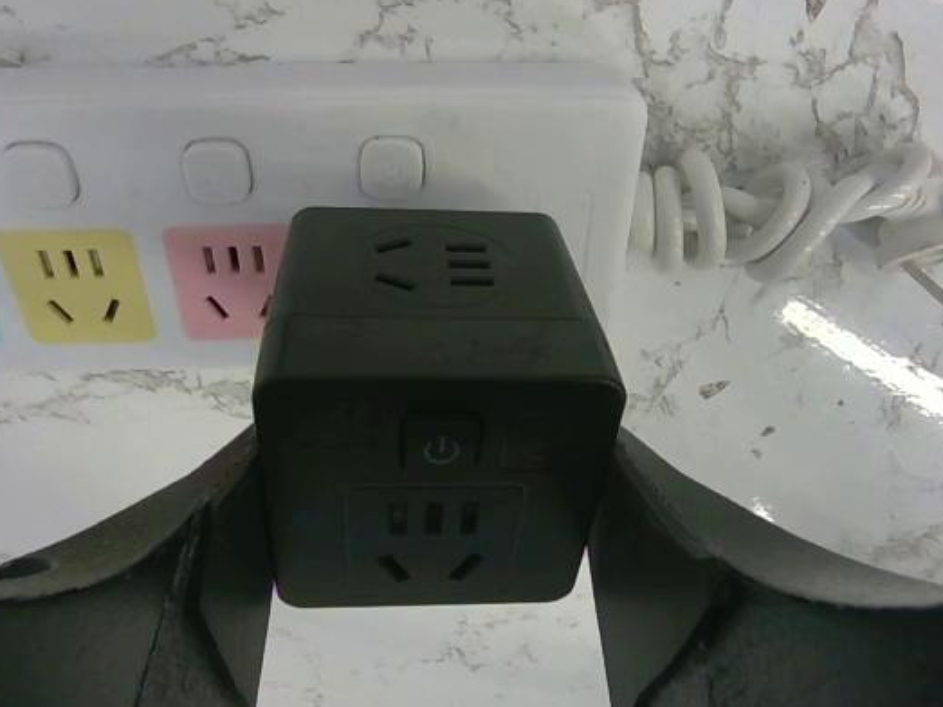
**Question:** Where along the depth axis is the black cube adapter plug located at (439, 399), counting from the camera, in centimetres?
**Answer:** 10.8cm

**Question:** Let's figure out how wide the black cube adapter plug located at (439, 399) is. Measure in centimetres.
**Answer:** 5.7cm

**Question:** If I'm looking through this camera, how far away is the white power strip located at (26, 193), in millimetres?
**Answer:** 168mm

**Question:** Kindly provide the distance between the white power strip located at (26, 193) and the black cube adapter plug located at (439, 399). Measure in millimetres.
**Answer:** 125mm

